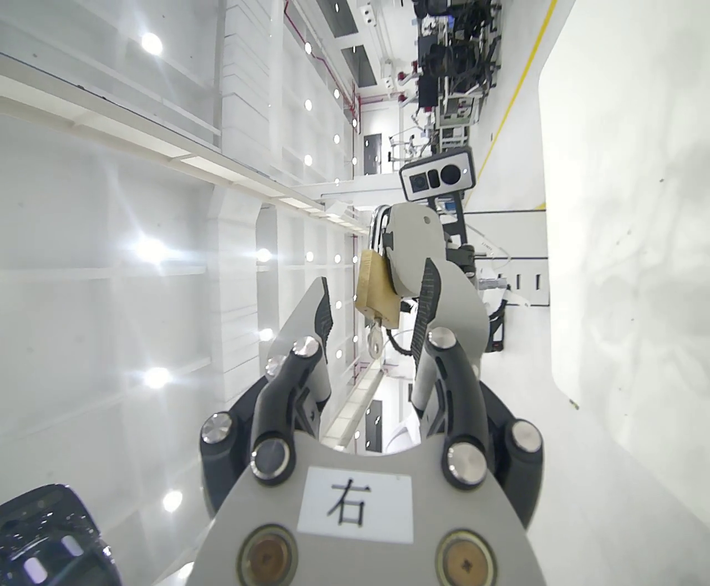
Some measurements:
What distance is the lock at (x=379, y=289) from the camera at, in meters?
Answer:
0.209 meters
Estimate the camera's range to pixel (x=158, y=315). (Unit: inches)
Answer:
128.6 inches
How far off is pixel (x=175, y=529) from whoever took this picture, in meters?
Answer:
3.235 meters
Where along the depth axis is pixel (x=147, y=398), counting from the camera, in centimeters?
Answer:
314.1 centimeters
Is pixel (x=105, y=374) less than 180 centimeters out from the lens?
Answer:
No
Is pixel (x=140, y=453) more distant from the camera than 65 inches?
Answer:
Yes
